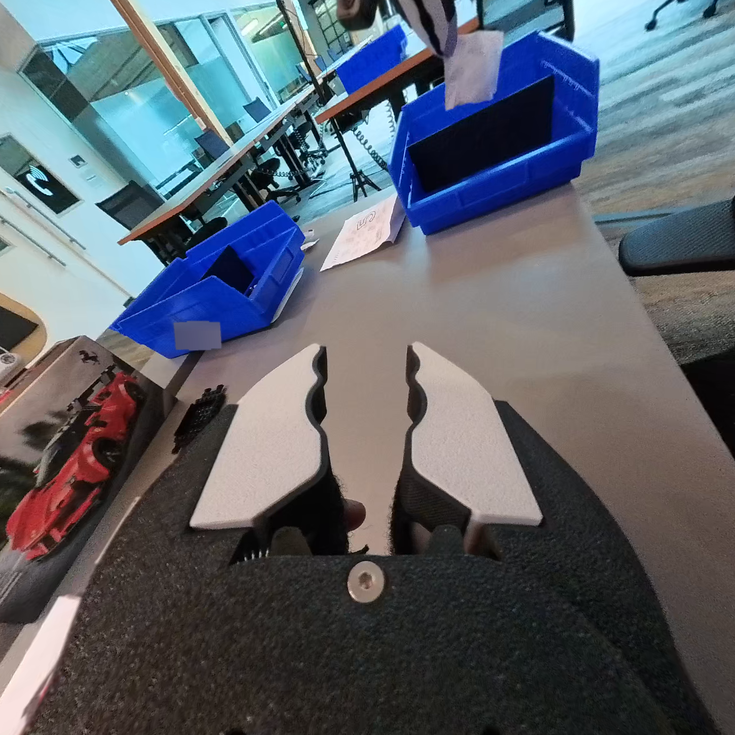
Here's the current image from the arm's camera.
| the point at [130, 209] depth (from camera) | 2501 mm. |
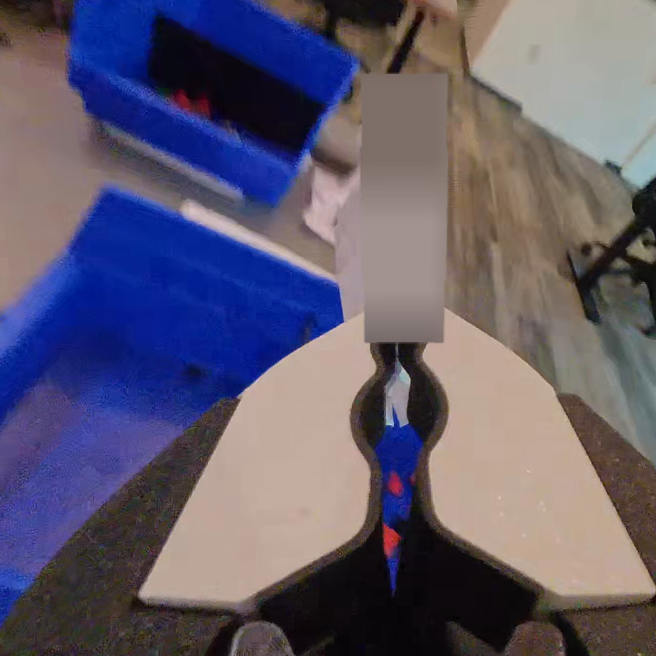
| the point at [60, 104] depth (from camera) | 553 mm. |
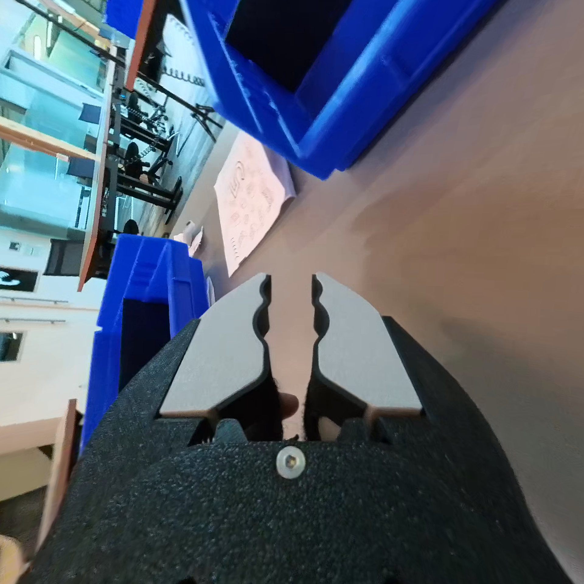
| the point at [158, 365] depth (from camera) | 76 mm. |
